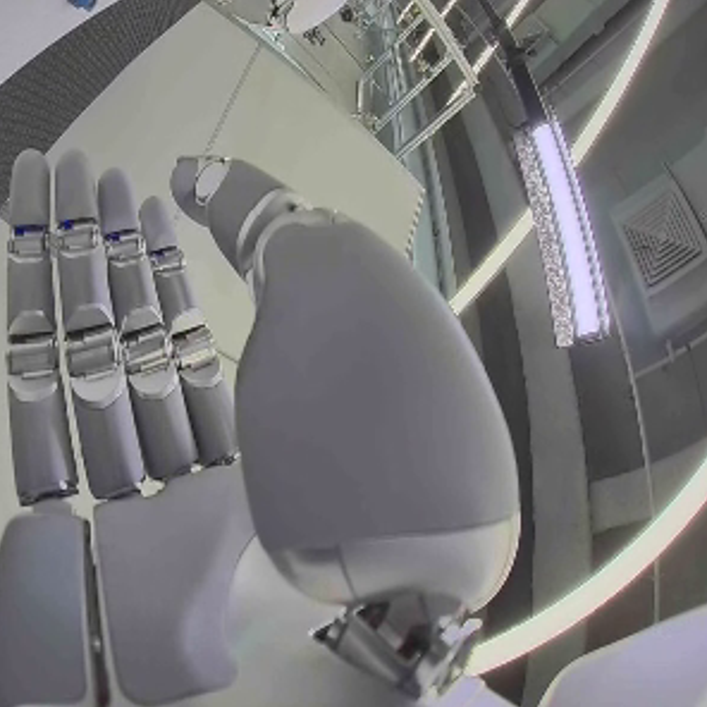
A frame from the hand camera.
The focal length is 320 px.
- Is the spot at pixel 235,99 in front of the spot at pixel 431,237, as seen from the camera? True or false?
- True
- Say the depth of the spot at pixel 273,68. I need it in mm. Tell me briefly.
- That's 885 mm.
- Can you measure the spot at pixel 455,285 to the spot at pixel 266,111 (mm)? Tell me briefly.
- I get 1563 mm.
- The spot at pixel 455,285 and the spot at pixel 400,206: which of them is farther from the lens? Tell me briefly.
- The spot at pixel 455,285 is the more distant one.
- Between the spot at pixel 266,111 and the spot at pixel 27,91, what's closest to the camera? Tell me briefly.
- Pretty sure it's the spot at pixel 27,91.
